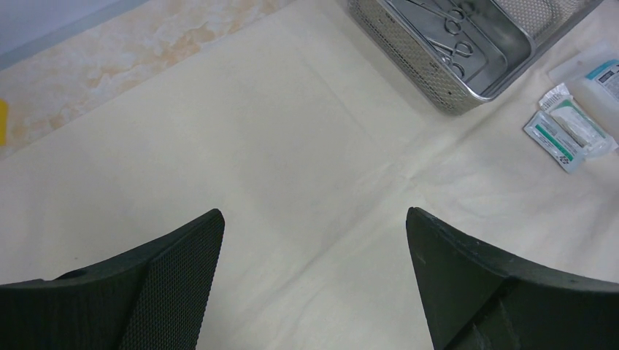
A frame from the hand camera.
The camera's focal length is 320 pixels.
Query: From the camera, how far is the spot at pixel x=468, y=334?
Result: around 88 mm
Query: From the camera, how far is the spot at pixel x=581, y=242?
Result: around 426 mm
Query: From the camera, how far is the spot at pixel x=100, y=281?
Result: around 66 mm
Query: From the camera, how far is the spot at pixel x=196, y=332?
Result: around 116 mm
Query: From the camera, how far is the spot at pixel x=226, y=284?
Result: around 340 mm
